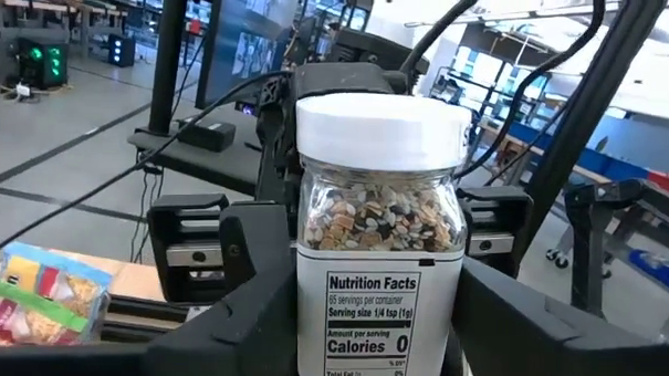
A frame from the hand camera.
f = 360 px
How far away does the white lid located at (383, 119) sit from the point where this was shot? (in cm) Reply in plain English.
The white lid located at (383, 119) appears at a camera distance of 7.4 cm.

